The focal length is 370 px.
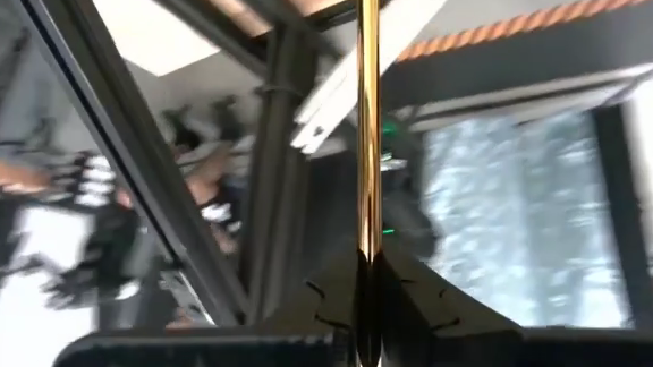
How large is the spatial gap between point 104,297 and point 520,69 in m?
1.777

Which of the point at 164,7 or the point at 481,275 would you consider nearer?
the point at 164,7

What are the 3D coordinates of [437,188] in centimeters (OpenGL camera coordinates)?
(60.7, -2.8, -200.5)

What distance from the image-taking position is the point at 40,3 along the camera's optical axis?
0.506 ft

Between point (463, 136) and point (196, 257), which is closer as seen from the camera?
point (196, 257)

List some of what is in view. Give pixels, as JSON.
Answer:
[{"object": "slim gold candle stick holder", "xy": [365, 116]}]

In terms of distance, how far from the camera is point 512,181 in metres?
1.774

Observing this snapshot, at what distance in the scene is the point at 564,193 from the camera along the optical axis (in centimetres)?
163.5

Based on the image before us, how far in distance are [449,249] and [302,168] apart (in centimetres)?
174.3

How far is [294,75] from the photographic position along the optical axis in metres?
0.250

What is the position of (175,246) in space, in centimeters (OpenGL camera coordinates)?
(-8.2, -3.4, -19.9)

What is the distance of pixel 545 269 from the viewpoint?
1565mm

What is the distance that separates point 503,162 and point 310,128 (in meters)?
1.826

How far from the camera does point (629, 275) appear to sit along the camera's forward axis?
4.630 ft

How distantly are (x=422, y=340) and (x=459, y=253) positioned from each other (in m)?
1.879

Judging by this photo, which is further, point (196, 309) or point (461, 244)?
point (461, 244)

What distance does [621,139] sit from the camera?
159.5cm

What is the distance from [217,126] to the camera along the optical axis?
7.044ft
